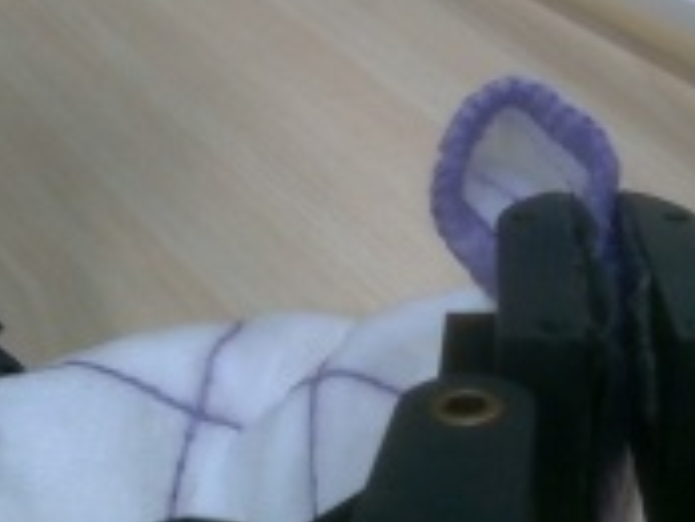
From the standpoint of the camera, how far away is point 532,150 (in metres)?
0.145

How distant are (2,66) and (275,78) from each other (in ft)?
0.311

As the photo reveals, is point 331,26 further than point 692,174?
Yes

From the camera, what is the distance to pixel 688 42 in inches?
9.50

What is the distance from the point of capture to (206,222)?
0.258m

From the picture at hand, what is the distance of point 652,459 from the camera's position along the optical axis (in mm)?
79

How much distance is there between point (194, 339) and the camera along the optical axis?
19.8cm

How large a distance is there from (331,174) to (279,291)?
0.039 m

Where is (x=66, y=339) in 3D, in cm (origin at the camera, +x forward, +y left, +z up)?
(24.8, 7.2, -2.0)

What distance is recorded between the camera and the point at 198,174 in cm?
26.8

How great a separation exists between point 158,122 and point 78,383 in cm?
11.3

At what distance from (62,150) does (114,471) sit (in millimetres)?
132

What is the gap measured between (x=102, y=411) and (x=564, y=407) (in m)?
0.132

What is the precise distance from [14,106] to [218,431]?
163mm

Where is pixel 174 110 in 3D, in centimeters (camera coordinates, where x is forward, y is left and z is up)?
(28.3, 5.2, 4.7)

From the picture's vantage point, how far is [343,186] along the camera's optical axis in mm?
254

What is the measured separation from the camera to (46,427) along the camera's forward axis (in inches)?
7.41

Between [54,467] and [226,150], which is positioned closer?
[54,467]

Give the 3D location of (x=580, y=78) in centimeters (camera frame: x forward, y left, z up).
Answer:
(25.6, -7.1, 5.6)

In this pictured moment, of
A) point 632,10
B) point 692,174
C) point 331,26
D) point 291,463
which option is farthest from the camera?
point 331,26

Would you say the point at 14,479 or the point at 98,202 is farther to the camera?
the point at 98,202

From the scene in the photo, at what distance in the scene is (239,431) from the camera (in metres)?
0.182

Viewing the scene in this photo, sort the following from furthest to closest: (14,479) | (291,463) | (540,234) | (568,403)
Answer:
(14,479) → (291,463) → (540,234) → (568,403)
